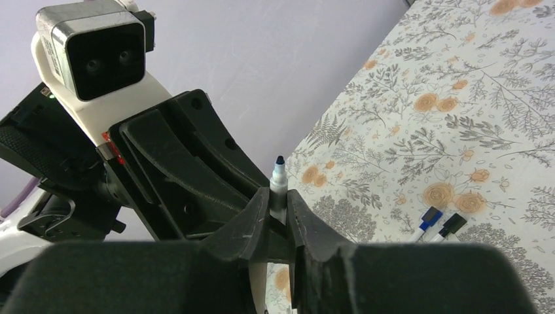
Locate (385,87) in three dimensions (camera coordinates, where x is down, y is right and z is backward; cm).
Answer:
(-15.2, 21.8, -58.6)

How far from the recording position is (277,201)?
0.470ft

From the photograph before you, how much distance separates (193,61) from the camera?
2.013ft

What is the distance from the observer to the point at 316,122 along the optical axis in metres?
0.771

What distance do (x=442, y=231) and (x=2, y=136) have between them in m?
0.430

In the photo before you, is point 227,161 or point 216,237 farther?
point 227,161

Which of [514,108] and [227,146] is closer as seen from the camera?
[227,146]

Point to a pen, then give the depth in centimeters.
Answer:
(279, 176), 13.5 centimeters

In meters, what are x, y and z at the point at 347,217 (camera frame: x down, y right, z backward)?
(0.098, 0.115, -0.483)

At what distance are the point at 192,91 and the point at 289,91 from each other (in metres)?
0.556

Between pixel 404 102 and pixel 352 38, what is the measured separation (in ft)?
0.908

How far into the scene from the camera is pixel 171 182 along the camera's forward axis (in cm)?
16.4

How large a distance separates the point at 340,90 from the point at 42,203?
66.4 centimetres

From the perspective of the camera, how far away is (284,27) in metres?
0.647

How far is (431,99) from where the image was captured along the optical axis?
48.1 cm

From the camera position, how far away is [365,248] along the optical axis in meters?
0.034

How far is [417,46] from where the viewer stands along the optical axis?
22.71 inches

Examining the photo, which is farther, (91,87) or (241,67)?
(241,67)
